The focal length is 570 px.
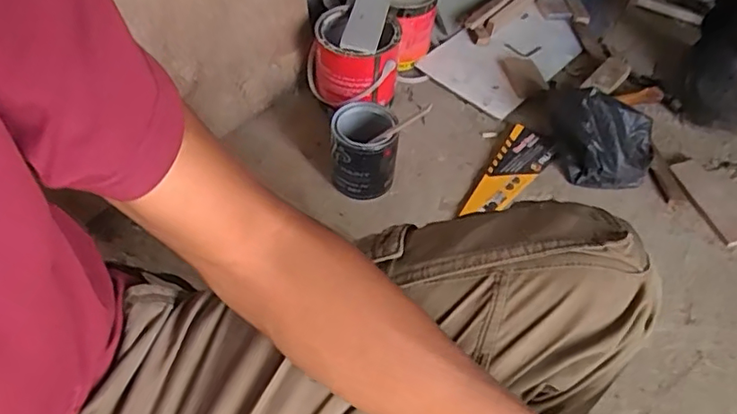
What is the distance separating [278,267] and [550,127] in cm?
80.5

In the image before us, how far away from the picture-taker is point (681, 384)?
786 mm

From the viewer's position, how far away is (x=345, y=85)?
1.001 meters

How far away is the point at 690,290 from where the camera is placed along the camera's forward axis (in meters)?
0.877

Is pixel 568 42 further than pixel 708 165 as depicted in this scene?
Yes

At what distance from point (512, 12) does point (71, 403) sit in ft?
3.863

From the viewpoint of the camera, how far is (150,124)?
0.915ft

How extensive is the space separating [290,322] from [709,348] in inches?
28.75

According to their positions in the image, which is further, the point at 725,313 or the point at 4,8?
the point at 725,313

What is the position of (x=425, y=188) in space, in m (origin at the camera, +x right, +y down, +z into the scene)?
(0.098, -0.032, 0.986)

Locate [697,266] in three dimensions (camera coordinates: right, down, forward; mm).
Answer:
(525, 95, 910)

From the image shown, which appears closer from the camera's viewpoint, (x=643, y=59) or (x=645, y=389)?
(x=645, y=389)

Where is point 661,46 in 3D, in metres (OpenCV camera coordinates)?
(0.649, -0.357, 1.266)

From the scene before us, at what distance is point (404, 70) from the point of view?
116.9cm

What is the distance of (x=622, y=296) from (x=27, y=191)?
34.6cm

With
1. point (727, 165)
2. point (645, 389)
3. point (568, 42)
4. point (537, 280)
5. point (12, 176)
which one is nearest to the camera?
point (12, 176)

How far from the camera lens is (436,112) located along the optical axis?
3.578 feet

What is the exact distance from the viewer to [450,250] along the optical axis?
1.313 ft

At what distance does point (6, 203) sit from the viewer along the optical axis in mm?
244

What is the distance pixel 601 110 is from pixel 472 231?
66.0 cm

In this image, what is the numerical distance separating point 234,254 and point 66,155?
10.7 cm

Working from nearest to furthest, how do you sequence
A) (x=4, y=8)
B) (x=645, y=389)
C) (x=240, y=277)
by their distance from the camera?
1. (x=4, y=8)
2. (x=240, y=277)
3. (x=645, y=389)

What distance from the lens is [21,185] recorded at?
25.0cm
